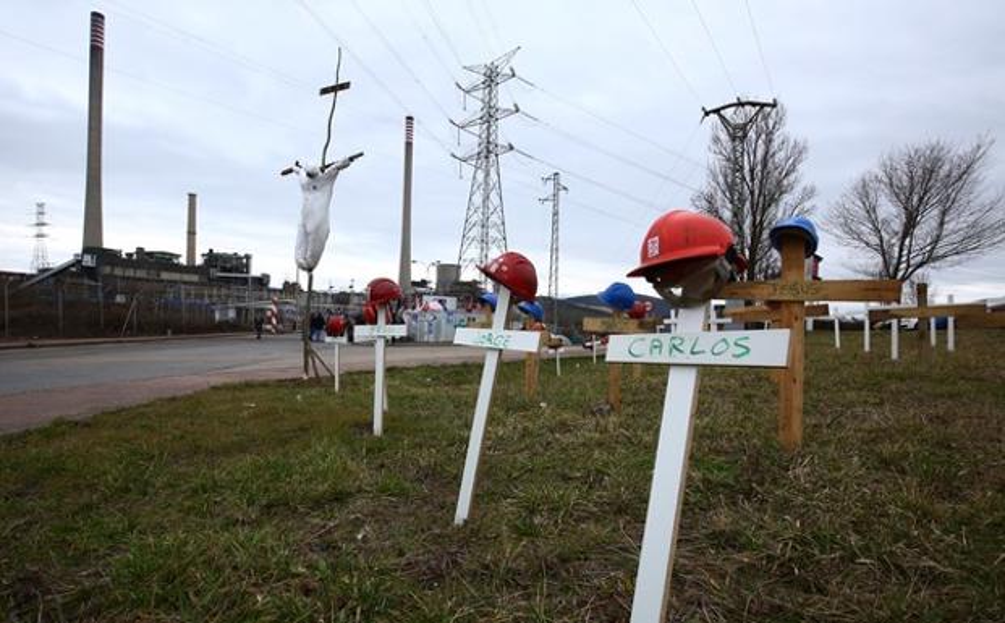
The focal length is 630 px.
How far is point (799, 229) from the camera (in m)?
3.83
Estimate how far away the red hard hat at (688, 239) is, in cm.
197.9
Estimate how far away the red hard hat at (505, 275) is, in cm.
330.7
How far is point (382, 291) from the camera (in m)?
5.75
